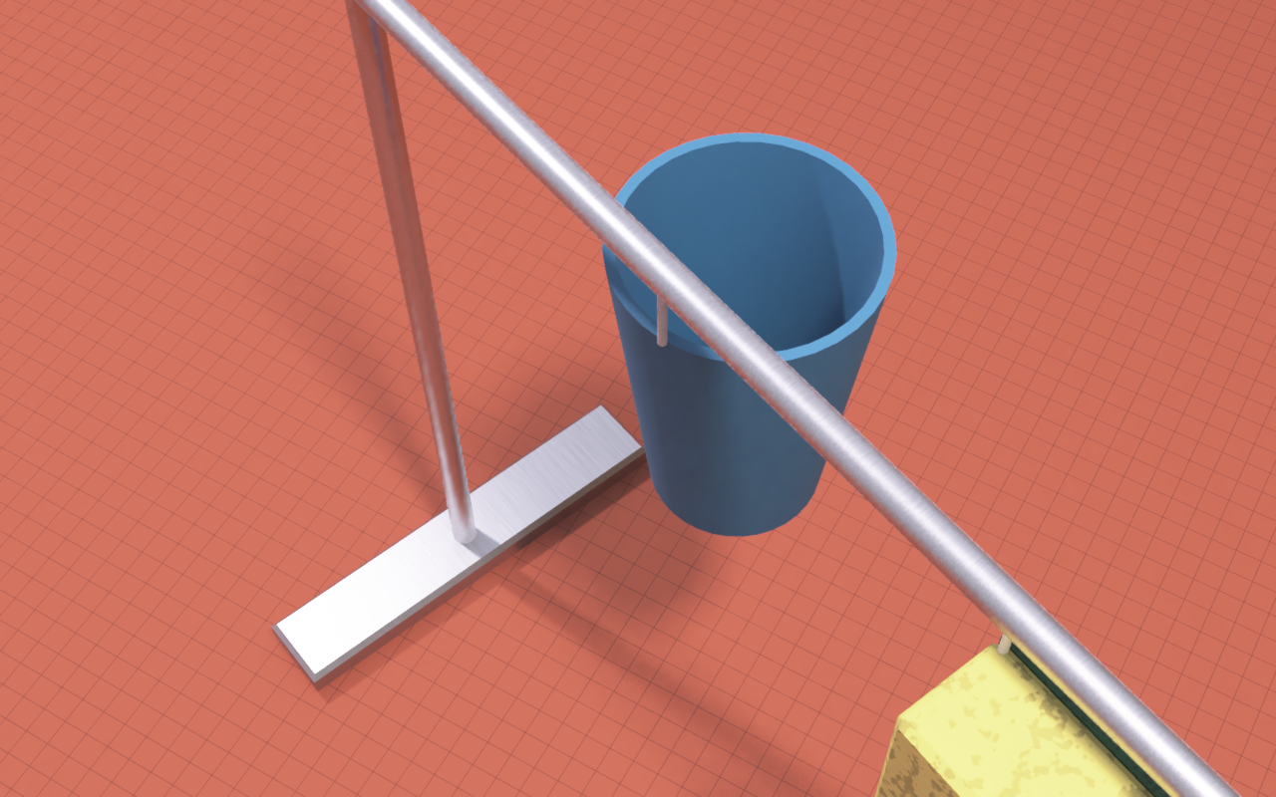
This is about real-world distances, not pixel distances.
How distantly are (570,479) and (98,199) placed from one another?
0.27 m

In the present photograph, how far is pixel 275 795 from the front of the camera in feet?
2.12

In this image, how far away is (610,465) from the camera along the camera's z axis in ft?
2.32

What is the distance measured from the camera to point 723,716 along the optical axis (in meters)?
0.66

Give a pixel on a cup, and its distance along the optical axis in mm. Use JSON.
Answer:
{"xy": [784, 281], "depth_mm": 490}

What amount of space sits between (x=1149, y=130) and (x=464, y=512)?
1.230 feet

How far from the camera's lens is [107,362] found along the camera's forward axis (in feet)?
2.47

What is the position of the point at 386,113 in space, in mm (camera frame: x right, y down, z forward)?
(-69, -78, 486)

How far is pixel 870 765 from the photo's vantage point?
2.131ft

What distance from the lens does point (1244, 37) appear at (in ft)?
2.79

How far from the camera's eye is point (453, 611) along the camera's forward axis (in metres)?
0.69

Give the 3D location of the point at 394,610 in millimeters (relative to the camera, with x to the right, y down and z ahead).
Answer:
(-92, 80, 674)

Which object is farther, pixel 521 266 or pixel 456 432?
pixel 521 266

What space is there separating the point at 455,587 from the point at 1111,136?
37.1 centimetres

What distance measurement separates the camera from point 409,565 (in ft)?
2.25

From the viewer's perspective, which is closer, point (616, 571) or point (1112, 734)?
point (1112, 734)

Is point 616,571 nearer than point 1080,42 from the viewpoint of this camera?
Yes

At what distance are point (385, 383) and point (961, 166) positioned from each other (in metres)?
0.28
